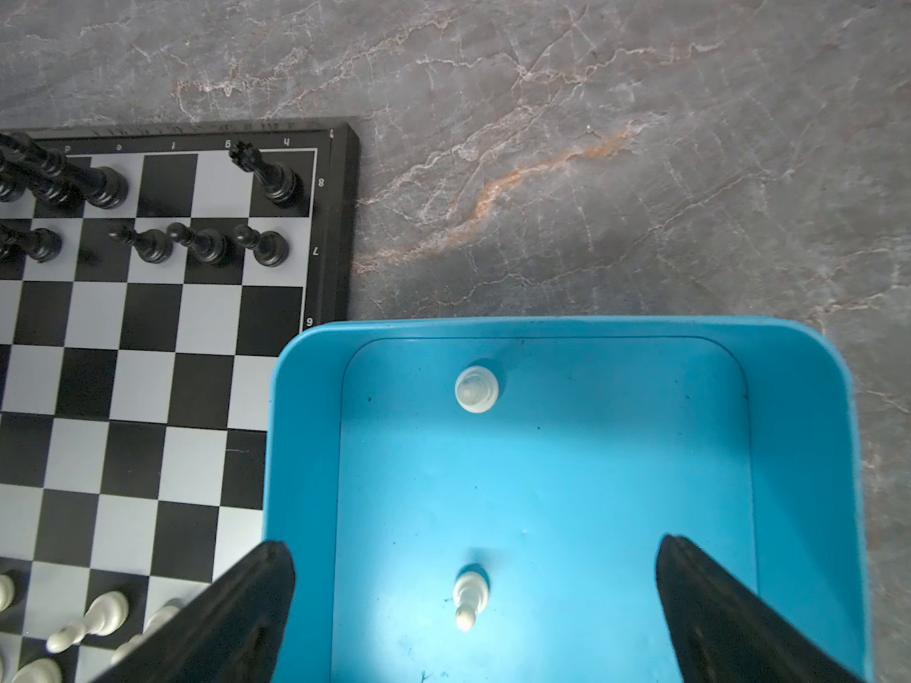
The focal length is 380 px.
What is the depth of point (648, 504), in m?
0.166
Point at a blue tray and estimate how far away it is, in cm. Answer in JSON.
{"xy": [653, 428], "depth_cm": 16.8}
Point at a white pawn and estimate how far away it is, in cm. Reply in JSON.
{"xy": [107, 613], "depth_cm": 16.9}
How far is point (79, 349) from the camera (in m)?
0.192
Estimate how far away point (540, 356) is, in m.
0.177
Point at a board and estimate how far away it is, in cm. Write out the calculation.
Position in the image: (107, 359)
Edge pixels: (148, 129), (148, 616)
Apparent size = 616 - 129 = 487 px
Real size: about 22.2 cm
Distance = focal length * real size / apparent size = 380 * 22.2 / 487 = 17.3 cm
